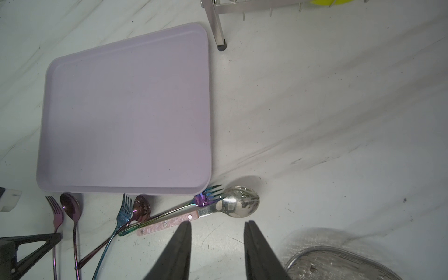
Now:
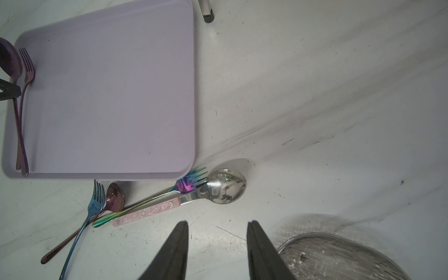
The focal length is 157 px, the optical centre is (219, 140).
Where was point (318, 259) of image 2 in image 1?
[326, 270]
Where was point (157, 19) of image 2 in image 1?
[174, 47]
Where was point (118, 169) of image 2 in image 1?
[141, 184]
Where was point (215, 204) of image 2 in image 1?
[231, 217]
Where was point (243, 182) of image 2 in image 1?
[257, 199]
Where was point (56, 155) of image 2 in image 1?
[85, 170]
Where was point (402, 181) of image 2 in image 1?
[405, 199]
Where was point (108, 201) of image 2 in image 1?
[134, 212]
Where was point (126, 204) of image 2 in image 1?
[150, 216]
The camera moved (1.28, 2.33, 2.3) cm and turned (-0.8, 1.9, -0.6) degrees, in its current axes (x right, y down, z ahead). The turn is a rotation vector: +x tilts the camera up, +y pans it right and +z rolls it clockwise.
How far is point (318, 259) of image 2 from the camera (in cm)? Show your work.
In image 1: (326, 270)
Lens distortion: small, but non-square pixels can throw off triangulation
Estimated depth: about 17.7 cm
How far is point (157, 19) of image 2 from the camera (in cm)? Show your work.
In image 1: (174, 47)
Lens distortion: small, but non-square pixels can throw off triangulation
Estimated depth: about 25.7 cm
